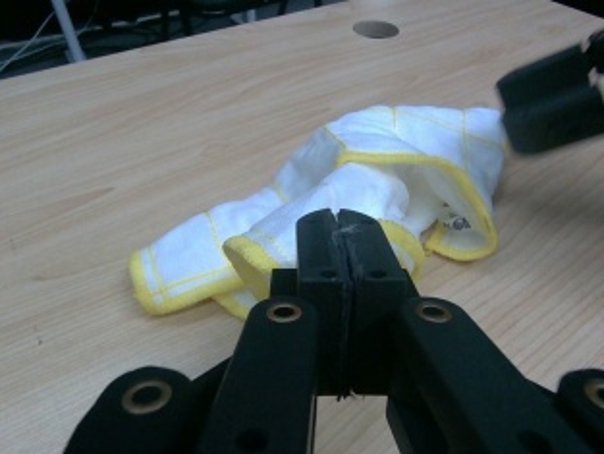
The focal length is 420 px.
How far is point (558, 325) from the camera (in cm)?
20.5
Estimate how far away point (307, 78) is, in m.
0.37
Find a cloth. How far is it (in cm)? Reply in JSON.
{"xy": [402, 163], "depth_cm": 19.3}
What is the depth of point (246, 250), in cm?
16.0
